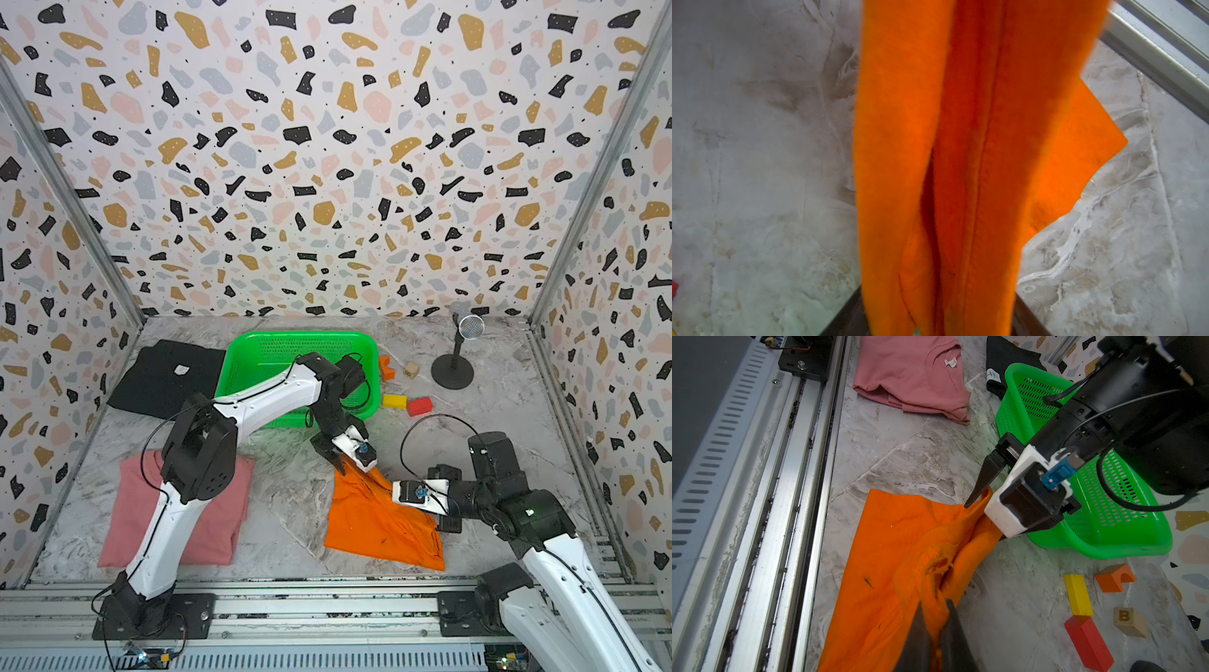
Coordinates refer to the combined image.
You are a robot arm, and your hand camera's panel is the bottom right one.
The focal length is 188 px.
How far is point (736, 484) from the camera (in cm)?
22.7
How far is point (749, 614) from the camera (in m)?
0.188
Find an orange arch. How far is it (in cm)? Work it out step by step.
Position in the image: (1115, 577)
Edge pixels: (1101, 587), (1130, 569)
Size in pixels = √((1130 − 1101)² + (587 − 569)²) = 34 px
True size ≈ 6.6 cm
Distance from the camera = focal length × true size / size in pixels = 188 × 6.6 / 34 = 36.5 cm
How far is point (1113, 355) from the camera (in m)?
0.167
